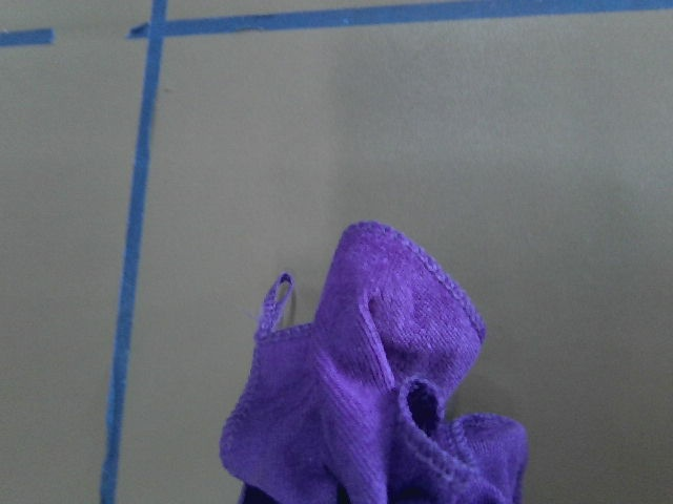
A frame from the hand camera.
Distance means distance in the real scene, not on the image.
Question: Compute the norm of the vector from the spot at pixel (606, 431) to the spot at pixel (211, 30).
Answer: 11.4 in

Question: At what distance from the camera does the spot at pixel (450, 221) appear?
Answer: 9.5 in

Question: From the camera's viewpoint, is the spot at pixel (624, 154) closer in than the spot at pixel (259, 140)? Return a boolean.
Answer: true

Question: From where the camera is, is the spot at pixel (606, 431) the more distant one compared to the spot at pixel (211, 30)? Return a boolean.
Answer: false

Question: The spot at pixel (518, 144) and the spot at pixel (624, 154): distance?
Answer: 1.9 in

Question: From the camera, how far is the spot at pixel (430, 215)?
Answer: 9.6 in

